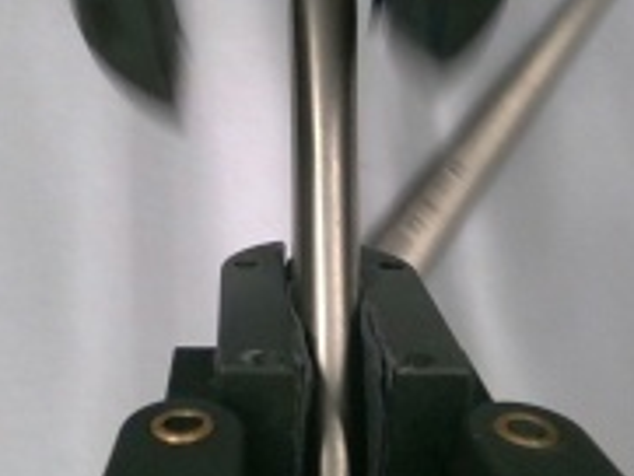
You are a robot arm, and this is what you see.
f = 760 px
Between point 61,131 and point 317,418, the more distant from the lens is point 61,131.
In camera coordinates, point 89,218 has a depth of 6 in.
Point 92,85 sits 7 in from the camera.
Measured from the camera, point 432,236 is 6 in away.
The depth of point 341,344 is 3 in.
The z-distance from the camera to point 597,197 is 7 in.
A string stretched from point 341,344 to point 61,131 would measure 4 in.
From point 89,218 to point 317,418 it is 4 in.
